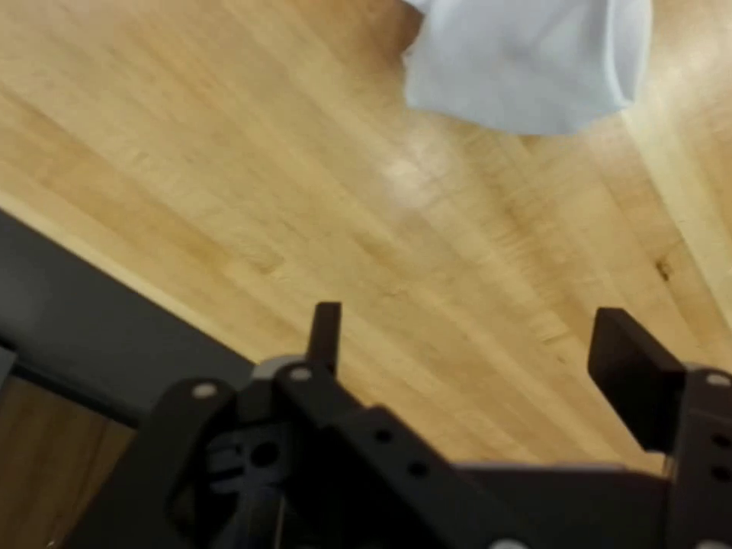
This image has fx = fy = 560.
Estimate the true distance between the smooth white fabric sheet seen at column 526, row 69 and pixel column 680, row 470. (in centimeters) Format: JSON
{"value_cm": 20.4}
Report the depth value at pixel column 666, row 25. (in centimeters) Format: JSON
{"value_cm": 28.2}
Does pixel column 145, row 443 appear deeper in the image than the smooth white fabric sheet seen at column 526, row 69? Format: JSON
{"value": false}
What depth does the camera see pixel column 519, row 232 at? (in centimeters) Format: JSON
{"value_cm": 39.7}
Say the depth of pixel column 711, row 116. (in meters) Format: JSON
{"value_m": 0.321}
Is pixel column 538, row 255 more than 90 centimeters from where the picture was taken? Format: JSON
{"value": false}
